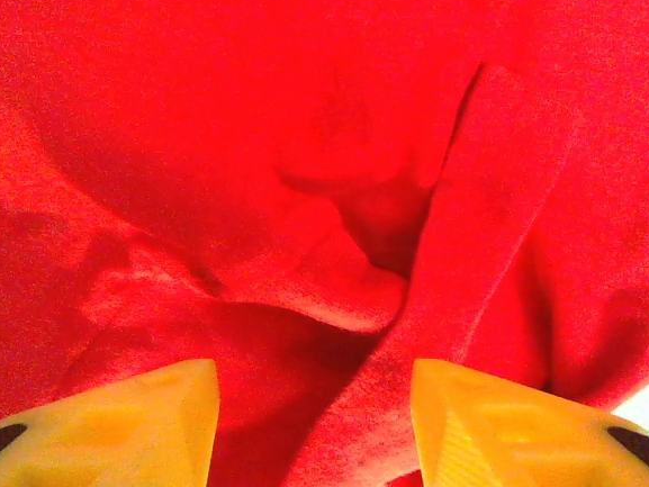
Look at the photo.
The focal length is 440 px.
The distance separating the red cloth seen at 208,155 from the fingertips is 5.6 cm.
